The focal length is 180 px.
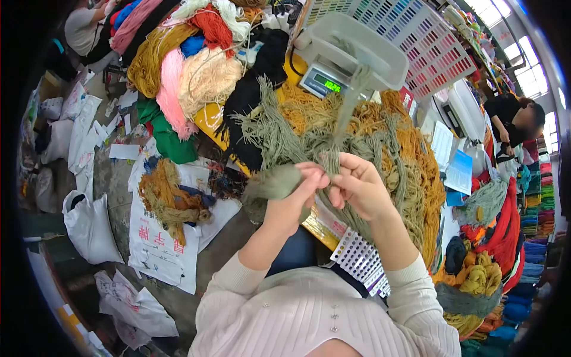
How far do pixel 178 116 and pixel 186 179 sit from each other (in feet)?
2.021

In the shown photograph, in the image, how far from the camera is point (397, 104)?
0.454 metres

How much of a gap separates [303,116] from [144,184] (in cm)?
107.3

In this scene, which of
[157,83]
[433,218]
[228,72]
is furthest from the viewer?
[433,218]

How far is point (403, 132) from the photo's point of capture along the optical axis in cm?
42.8

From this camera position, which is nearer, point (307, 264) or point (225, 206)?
point (307, 264)

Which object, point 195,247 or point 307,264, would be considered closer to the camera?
point 307,264

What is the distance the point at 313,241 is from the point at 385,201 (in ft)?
1.112

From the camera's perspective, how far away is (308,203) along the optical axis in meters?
0.269

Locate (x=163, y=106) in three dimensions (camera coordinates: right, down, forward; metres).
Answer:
(-0.352, -0.181, 0.368)

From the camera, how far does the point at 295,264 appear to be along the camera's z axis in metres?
0.473

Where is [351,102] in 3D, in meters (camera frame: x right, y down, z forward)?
(0.122, -0.159, 0.366)

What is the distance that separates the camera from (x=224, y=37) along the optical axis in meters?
0.325

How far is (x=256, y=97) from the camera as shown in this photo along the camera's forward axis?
0.420m

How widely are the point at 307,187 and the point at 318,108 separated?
0.880 ft

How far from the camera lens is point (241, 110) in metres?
0.396

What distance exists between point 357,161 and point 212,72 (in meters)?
0.378

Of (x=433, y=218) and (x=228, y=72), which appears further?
(x=433, y=218)

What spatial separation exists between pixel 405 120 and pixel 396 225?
359mm

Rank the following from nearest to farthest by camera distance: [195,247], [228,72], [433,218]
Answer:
[228,72] < [433,218] < [195,247]

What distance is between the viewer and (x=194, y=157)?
68.5cm

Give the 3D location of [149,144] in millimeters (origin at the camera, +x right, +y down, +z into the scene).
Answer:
(-945, -195, 888)

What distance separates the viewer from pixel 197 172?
0.942m
